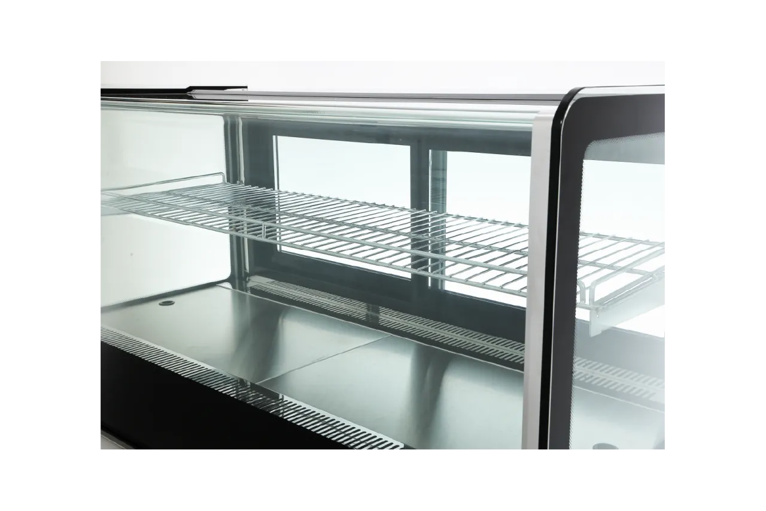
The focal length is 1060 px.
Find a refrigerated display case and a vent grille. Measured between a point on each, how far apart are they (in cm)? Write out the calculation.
Refrigerated display case: pixel (383, 271), depth: about 183.3 cm
Vent grille: pixel (467, 338), depth: about 177.1 cm
Gap in the image plane: about 17.8 cm
Depth gap = 183.3 - 177.1 = 6.2 cm
Total distance = sqrt(gap in the image plane^2 + depth gap^2) = sqrt(17.8^2 + 6.2^2) = 18.8 cm
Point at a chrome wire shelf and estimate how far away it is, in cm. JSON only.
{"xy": [407, 240], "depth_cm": 169.2}
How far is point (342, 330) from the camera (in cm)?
190.9
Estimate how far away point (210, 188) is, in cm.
196.4
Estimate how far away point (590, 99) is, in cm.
137.6
